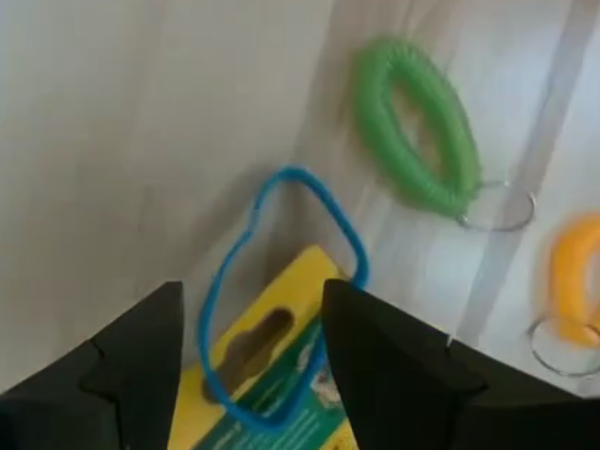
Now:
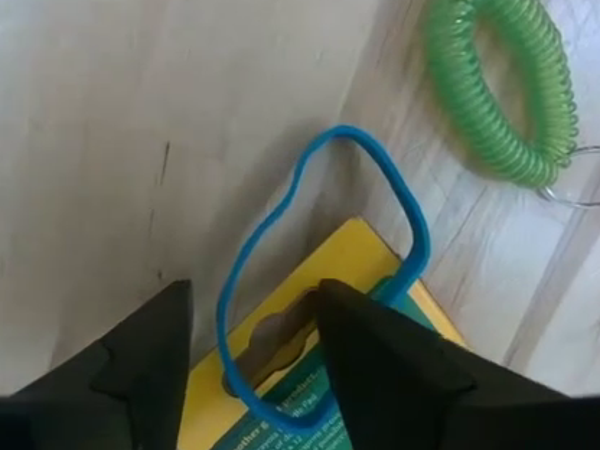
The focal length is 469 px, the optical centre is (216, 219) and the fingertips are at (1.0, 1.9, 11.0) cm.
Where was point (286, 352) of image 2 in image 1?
[255, 362]
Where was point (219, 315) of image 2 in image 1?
[201, 331]
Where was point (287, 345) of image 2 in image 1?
[255, 356]
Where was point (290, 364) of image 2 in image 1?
[259, 372]
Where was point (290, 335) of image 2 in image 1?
[258, 348]
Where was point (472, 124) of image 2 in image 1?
[398, 167]
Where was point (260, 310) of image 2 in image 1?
[233, 328]
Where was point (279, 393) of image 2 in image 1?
[250, 397]
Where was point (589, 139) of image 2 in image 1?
[493, 174]
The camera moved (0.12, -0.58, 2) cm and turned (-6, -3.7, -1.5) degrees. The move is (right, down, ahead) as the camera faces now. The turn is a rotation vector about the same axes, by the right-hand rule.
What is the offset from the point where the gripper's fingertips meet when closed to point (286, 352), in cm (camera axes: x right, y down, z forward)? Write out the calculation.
In image 1: (255, 362)
Lens distortion: small
Corrected for the turn = (255, 362) rotated by (6, 3.7, 1.5) degrees = (281, 312)
Parallax in y = 312 - 352 = -40 px
Pixels from centre = 312 - 219 = 93 px
Depth = (focal length × move down - pixels from centre × move ahead) / parallax = (469 × (-0.58) - 93 × 2) / (-40) = (-272.02 - 186) / (-40) = -458.02 / (-40) = 11.5 cm
Right of the camera = (x - centre x) × depth / focal length = (286 - 216) × 11.5 / 469 = 1.7 cm
Down from the camera = (y - centre y) × depth / focal length = (352 - 219) × 11.5 / 469 = 3.3 cm
From the fingertips = (right, down, depth) - fingertips = (1.7, 3.3, 11.5) - (1.0, 1.9, 11.0) = (0.7, 1.4, 0.5) cm
Would the fingertips close on that exact spot? maybe
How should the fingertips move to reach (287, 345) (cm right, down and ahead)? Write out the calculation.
In image 1: (255, 356)
Lens distortion: small
Corrected for the turn = (255, 356) rotated by (6, 3.7, 1.5) degrees = (281, 306)
Parallax in y = 306 - 345 = -39 px
Pixels from centre = 306 - 219 = 87 px
Depth = (focal length × move down - pixels from centre × move ahead) / parallax = (469 × (-0.58) - 87 × 2) / (-39) = (-272.02 - 174) / (-39) = -446.02 / (-39) = 11.4 cm
Right of the camera = (x - centre x) × depth / focal length = (287 - 216) × 11.4 / 469 = 1.7 cm
Down from the camera = (y - centre y) × depth / focal length = (345 - 219) × 11.4 / 469 = 3.1 cm
From the fingertips = (right, down, depth) - fingertips = (1.7, 3.1, 11.4) - (1.0, 1.9, 11.0) = (0.7, 1.2, 0.4) cm
Would the fingertips close on that exact spot? maybe
